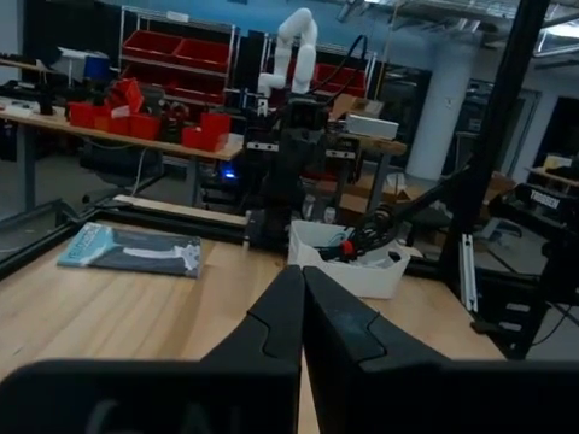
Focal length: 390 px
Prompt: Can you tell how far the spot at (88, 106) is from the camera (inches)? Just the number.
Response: 87.3

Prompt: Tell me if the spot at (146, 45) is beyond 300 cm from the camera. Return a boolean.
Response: True

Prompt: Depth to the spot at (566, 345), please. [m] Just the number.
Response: 2.494

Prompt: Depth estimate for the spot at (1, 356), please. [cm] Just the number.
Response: 38.2

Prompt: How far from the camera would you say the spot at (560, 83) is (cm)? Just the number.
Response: 481.0

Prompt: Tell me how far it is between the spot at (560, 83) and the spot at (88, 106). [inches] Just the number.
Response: 205.0

